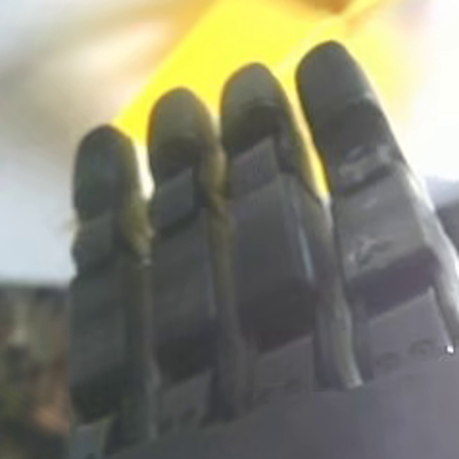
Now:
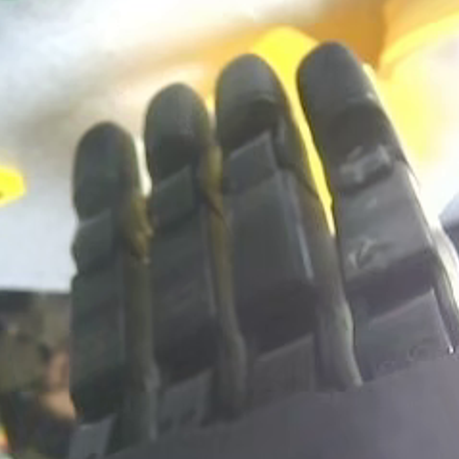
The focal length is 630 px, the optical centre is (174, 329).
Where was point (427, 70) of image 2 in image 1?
[390, 23]
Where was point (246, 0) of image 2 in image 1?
out of view
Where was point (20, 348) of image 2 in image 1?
out of view
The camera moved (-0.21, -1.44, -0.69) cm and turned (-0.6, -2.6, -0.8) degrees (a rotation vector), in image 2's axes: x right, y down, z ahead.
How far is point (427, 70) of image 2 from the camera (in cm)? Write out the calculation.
Same point in image 1: (390, 23)
Lens distortion: small
Corrected for the turn = (390, 23) rotated by (0.6, 2.6, 0.8) degrees = (428, 13)
Disparity in y = 13 - 70 = -57 px
Pixels from centre = 13 - 329 = -316 px
Depth = (focal length · move down - pixels from centre · move ahead) / disparity = (630 · (-1.44) - (-316) · (-0.69)) / (-57) = (-907.2 - 218.04) / (-57) = -1125.24 / (-57) = 19.7 cm
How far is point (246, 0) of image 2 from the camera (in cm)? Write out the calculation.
Same point in image 1: out of view, so can't triangulate
Depth by eye ≈ 19.0 cm
